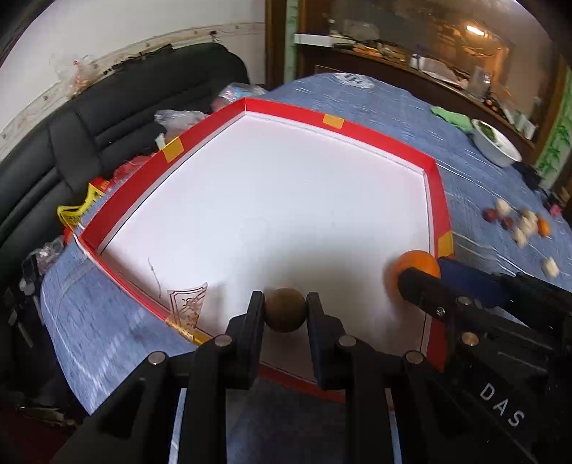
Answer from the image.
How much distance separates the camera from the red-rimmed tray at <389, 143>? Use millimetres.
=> The red-rimmed tray at <389, 143> sits about 223 mm away.
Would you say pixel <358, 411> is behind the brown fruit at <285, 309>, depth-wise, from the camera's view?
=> No
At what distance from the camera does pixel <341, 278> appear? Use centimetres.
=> I'd say 13.7 cm.
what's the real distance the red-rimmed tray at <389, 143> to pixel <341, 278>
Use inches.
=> I'd say 7.0 in.
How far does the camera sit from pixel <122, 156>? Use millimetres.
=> Close to 657 mm.
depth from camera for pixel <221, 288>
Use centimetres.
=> It's about 12.9 cm away.
